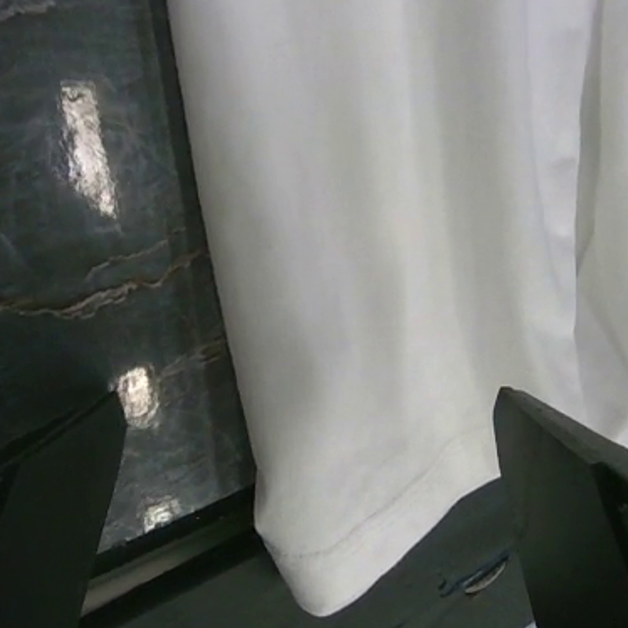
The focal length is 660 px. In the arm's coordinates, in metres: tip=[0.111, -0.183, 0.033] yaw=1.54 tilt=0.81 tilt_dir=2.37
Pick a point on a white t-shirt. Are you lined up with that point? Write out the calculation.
White t-shirt: pixel (467, 131)
Going straight down, the gripper lands at: (269, 388)
Gap right in the image ≈ 0.065 m
Gap up in the image ≈ 0.059 m
Image right, in the arm's axes = (cos(yaw), sin(yaw)) = (cos(1.54), sin(1.54)) = (0.031, 1.000)
Image up, in the arm's axes = (-sin(yaw), cos(yaw)) = (-1.000, 0.031)
Move = gap right * image right + gap up * image up = 0.065 * (0.031, 1.000) + 0.059 * (-1.000, 0.031) = (-0.057, 0.067) m
New position = tip + move = (0.111, -0.183) + (-0.057, 0.067) = (0.054, -0.116) m
Distance to move = sqrt((-0.057)^2 + 0.067^2) = 0.088 m
Lined up (within 0.02 m)? 0.088 >= 0.02, so no
